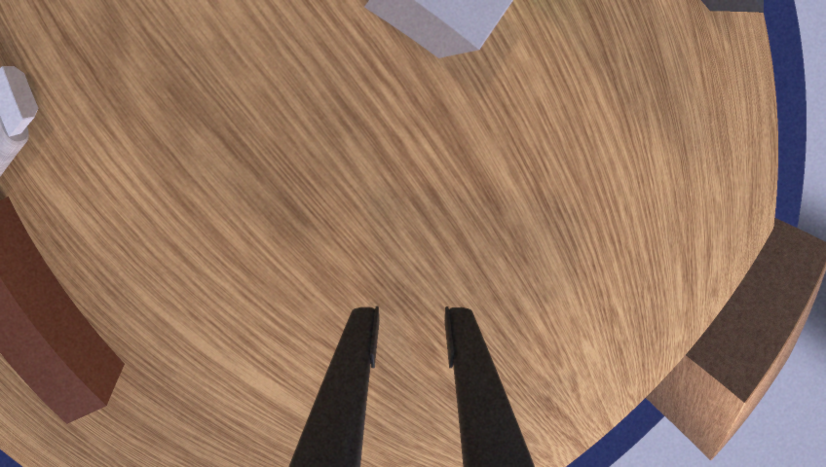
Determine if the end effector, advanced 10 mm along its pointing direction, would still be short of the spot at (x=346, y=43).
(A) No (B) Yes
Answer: B
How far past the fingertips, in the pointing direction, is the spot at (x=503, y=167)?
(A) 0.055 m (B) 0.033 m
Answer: B
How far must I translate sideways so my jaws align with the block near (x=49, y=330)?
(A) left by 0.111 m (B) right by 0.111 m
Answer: A
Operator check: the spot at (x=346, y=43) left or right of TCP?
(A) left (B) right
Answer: A
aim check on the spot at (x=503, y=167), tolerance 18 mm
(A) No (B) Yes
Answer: A
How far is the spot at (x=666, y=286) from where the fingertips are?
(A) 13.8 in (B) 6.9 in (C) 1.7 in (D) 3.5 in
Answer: B
